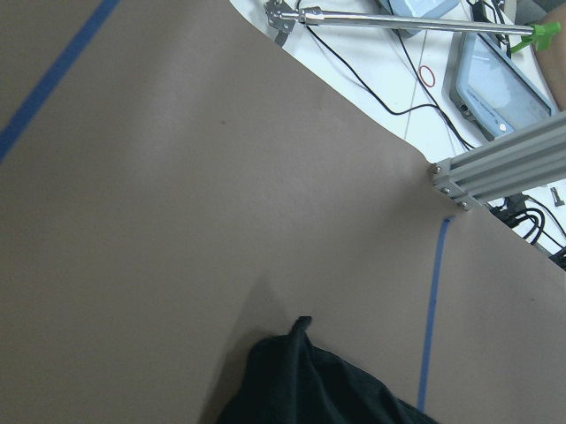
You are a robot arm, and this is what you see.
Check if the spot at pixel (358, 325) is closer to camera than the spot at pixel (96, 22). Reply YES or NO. NO
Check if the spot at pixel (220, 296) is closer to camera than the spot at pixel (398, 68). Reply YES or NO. YES
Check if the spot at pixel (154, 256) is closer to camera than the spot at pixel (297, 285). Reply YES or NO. YES
